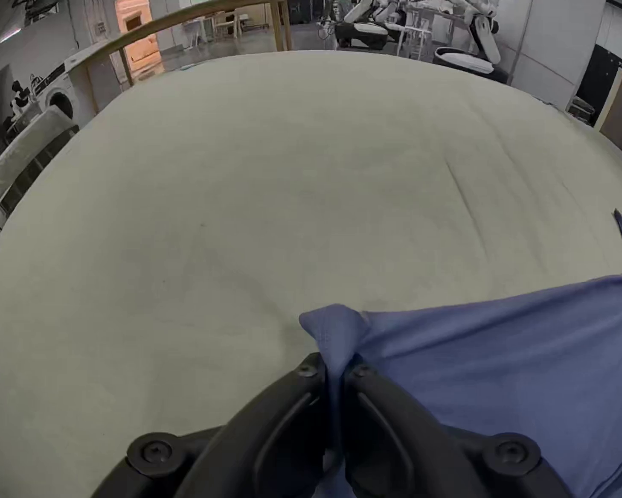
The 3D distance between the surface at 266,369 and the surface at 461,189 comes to 21.6cm.
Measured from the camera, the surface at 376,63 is 47.1cm away.
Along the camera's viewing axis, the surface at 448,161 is 21.6cm out.
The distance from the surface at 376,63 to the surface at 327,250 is 57.3cm.
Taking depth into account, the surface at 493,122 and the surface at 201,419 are 50.7cm apart.
